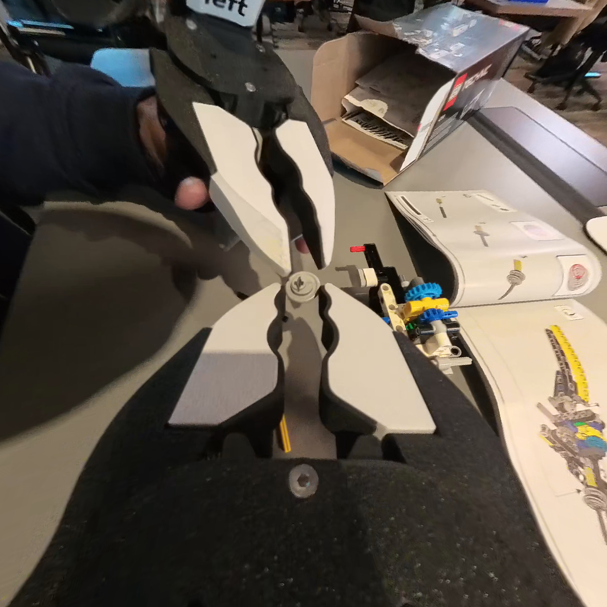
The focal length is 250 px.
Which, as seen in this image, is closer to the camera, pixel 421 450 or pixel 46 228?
pixel 421 450

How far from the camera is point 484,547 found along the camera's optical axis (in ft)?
0.139

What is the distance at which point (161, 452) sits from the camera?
0.057 meters

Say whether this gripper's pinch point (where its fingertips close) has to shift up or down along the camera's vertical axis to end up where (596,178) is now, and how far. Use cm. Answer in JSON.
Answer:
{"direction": "up", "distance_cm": 16.4}

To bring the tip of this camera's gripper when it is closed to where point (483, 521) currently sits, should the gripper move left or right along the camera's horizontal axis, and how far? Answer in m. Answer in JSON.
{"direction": "right", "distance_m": 0.032}

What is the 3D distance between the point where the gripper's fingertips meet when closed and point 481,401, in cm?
15.7

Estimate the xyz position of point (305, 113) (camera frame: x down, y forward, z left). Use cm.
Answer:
(-12.0, 16.0, -0.1)

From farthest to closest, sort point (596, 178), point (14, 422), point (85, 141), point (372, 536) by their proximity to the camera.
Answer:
point (596, 178) > point (85, 141) > point (14, 422) > point (372, 536)

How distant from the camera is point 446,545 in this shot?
0.042 meters

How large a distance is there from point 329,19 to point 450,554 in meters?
4.952

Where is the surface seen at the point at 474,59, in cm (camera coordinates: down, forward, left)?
(-27.0, 28.3, -19.0)

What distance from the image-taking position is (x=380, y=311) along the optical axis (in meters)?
0.197

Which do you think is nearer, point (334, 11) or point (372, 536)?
point (372, 536)

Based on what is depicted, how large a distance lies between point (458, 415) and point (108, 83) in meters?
0.338

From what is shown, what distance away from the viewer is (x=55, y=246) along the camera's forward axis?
8.83 inches

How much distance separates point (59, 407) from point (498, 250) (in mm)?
337

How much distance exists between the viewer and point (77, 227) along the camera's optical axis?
0.237 m

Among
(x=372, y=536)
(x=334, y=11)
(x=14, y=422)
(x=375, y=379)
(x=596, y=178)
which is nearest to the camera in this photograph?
(x=372, y=536)

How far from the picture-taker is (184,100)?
12.1 cm

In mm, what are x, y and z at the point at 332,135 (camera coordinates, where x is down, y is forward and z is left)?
(-233, 352, -40)

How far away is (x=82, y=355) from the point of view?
0.586 ft

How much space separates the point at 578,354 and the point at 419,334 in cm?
14.2

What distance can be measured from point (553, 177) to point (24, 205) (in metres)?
0.628

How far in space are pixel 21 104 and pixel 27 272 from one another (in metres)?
0.137

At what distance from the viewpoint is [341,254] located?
24.7 centimetres

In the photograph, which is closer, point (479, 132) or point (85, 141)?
point (85, 141)

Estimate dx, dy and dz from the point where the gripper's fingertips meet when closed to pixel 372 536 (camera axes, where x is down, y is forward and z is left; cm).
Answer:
(4.8, -10.1, -1.2)
